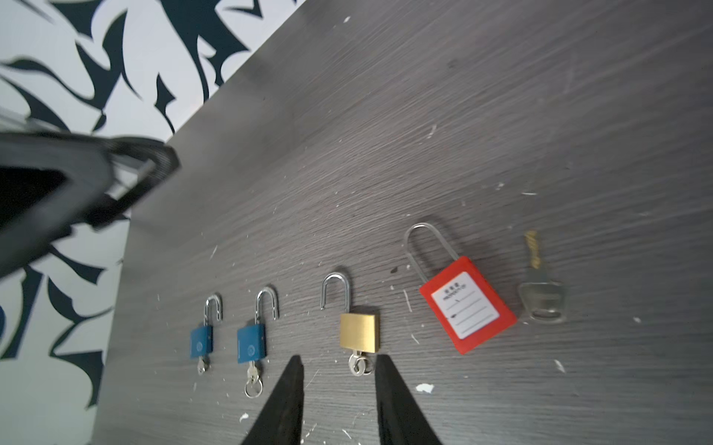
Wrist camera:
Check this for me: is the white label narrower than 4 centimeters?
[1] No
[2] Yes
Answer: [2]
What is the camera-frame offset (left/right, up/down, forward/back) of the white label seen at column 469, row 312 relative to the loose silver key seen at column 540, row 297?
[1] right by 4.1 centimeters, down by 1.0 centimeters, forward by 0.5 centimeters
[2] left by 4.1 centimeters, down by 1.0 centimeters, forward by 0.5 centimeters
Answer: [2]
